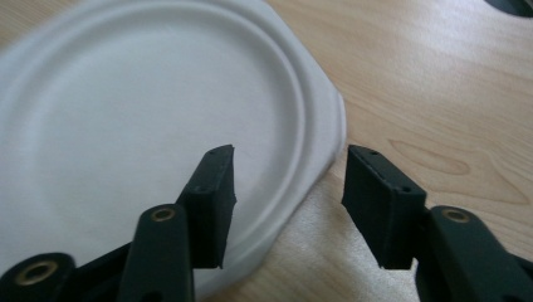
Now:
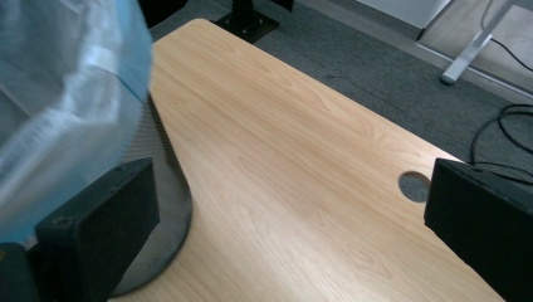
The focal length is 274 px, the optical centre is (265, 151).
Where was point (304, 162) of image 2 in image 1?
out of view
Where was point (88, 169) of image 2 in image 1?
moved
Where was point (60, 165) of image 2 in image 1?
moved
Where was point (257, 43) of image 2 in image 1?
out of view
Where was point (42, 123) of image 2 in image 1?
moved
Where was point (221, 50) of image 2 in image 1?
out of view
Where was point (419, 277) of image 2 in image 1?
out of view
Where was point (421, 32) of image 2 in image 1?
out of view
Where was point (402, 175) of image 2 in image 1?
out of view
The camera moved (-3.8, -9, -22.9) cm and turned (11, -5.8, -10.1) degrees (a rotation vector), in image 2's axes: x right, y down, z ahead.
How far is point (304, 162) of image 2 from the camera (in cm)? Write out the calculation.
In image 1: out of view, so can't triangulate
Estimated depth ≈ 41.3 cm
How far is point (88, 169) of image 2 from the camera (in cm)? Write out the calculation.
In image 1: it moved, so can't triangulate
Estimated depth ≈ 12.3 cm
